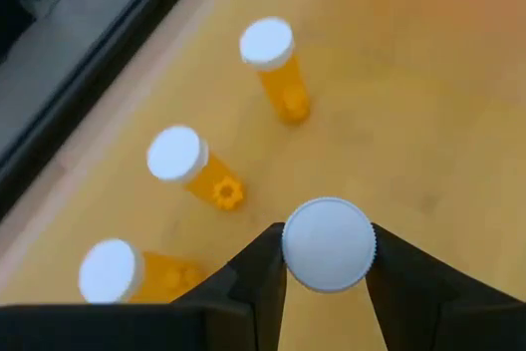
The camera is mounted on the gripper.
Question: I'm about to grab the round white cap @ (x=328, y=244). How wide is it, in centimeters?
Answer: 2.6 centimeters.

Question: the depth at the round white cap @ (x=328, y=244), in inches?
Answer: 3.5 inches.

